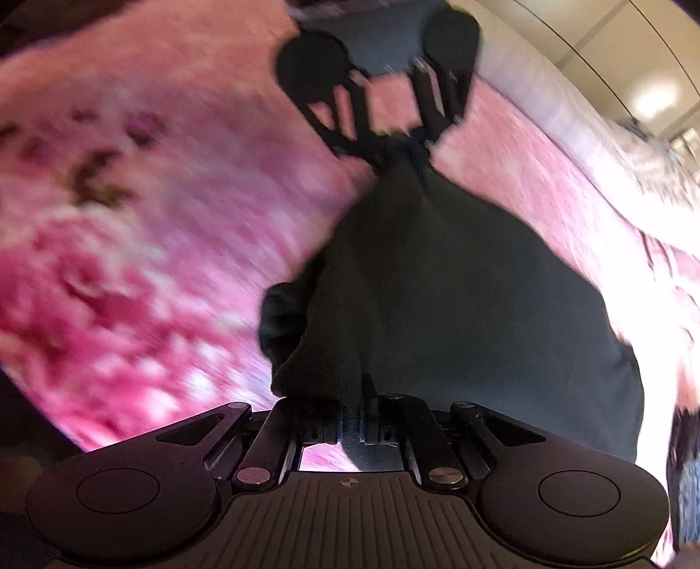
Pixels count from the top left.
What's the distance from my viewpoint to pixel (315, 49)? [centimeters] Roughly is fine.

about 16cm

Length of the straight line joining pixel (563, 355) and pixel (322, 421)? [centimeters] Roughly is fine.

about 28cm

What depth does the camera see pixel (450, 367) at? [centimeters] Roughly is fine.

about 21cm

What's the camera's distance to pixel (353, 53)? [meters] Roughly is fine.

about 0.17m

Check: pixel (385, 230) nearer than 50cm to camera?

yep

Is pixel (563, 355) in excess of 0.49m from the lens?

nope

